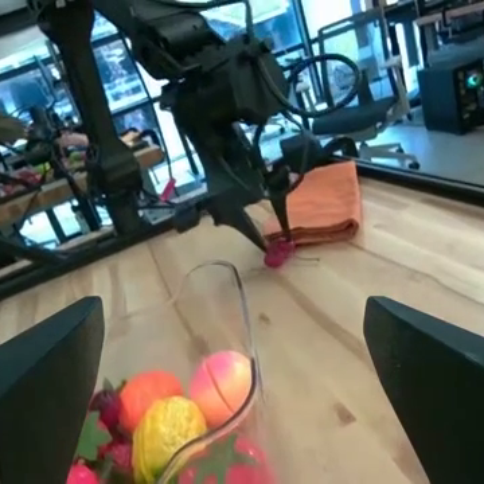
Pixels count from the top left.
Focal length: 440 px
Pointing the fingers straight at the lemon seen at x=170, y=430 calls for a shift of one inch left and six inches down.
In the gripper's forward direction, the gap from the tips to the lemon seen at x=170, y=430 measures four inches.
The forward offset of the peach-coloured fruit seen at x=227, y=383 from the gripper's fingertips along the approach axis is six inches.
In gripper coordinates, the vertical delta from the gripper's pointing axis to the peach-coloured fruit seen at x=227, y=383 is five inches down.
